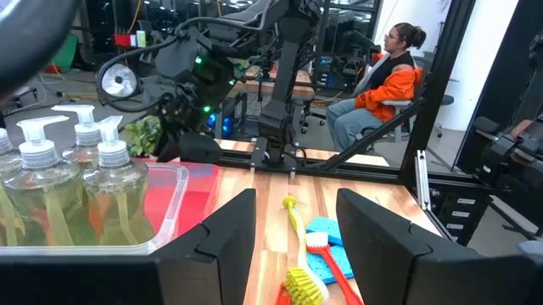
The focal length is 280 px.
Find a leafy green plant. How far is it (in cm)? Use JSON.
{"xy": [144, 130], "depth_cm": 56.3}
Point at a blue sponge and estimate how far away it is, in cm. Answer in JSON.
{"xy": [316, 261], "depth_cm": 42.8}
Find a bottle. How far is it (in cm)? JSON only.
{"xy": [115, 181], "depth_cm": 25.7}
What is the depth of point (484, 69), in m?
2.92
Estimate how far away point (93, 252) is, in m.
0.23
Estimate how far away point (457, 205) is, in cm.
69.7
